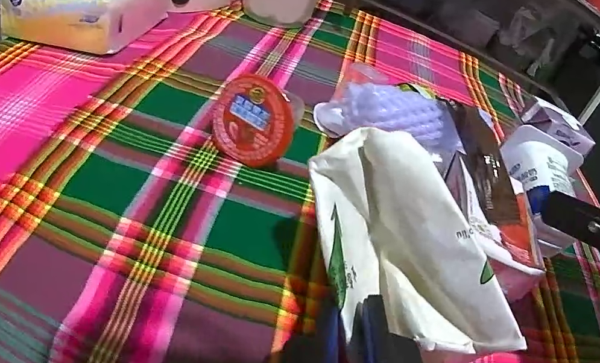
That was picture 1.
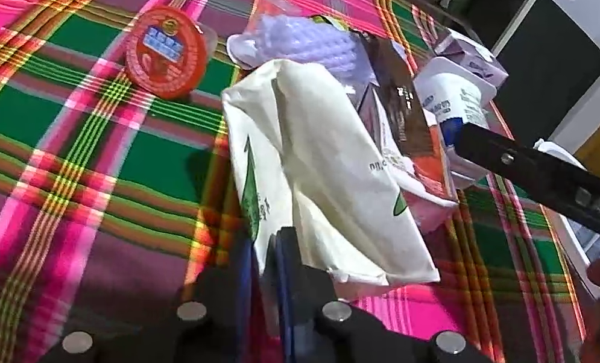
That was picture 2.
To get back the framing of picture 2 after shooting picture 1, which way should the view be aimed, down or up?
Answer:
down
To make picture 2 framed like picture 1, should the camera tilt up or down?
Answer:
up
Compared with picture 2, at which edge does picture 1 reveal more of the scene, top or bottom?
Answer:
top
